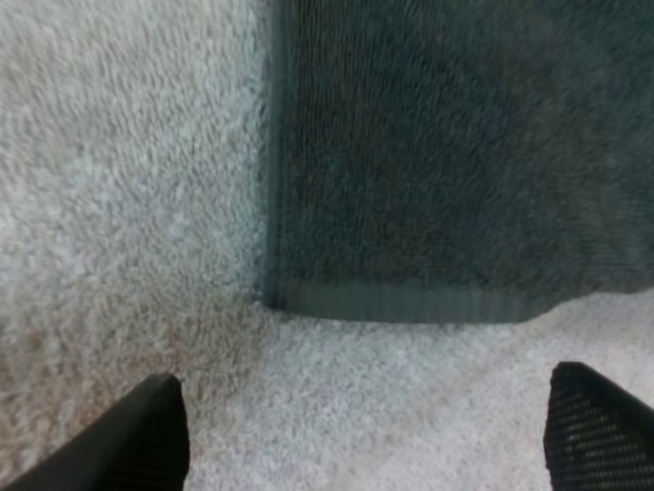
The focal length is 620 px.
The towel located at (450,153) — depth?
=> 21 cm
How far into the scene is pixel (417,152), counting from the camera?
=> 21 cm
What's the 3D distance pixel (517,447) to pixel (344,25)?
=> 16 cm
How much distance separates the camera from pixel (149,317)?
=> 16 cm
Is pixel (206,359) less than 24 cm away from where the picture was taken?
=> yes
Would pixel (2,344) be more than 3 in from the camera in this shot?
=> yes
